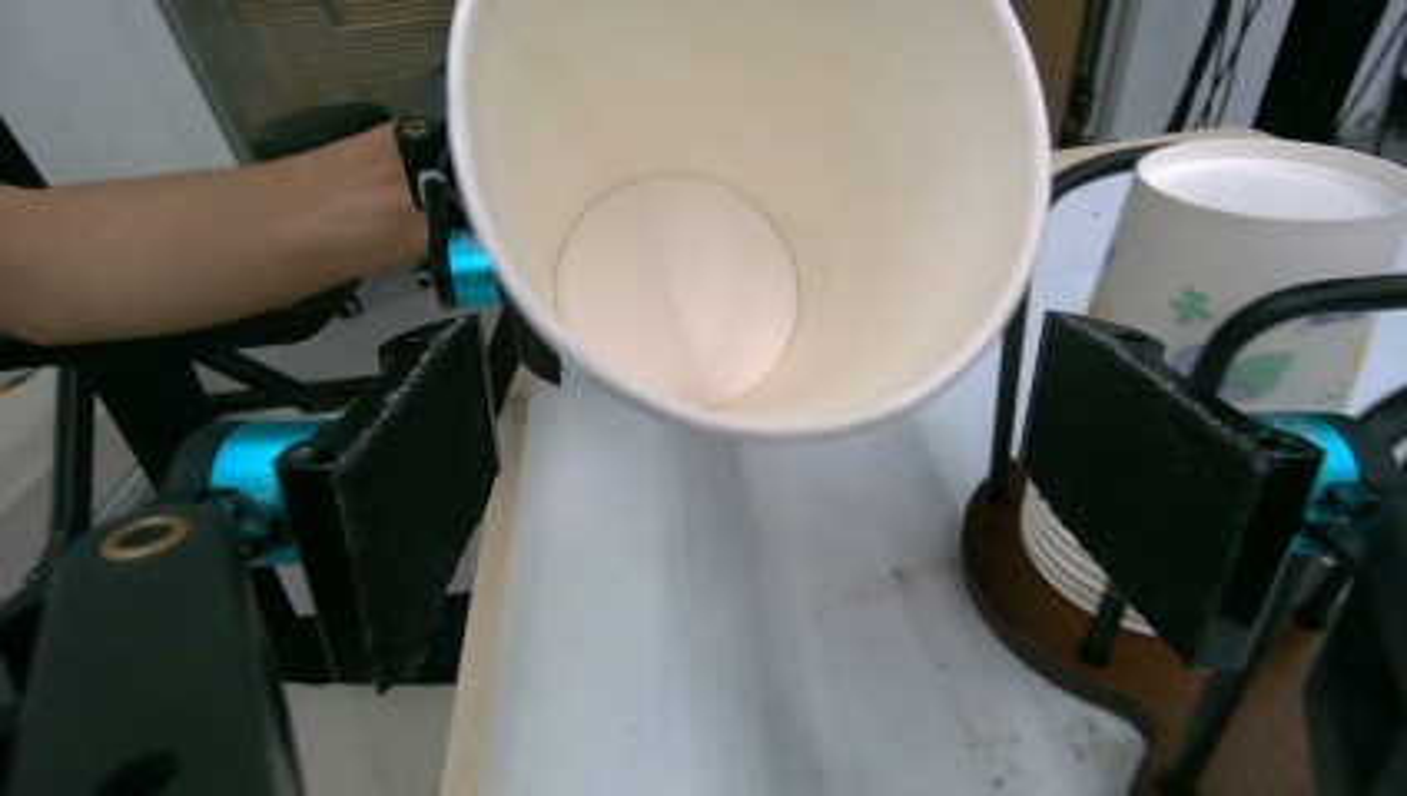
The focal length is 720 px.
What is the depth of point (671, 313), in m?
0.146
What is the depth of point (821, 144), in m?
0.126
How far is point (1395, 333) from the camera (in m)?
0.323
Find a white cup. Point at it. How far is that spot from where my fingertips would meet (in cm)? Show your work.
Where the fingertips would meet: at (760, 439), depth: about 11.2 cm
White cup: at (754, 174), depth: about 14.2 cm
Forward = object depth - fingertip depth = 14.2 - 11.2 = 3.0 cm
Right of the fingertips: about 0.1 cm
Down from the fingertips: about -5.1 cm
Total distance = sqrt(forward^2 + right^2 + down^2) = sqrt(3.0^2 + 0.1^2 + (-5.1)^2) = 5.9 cm
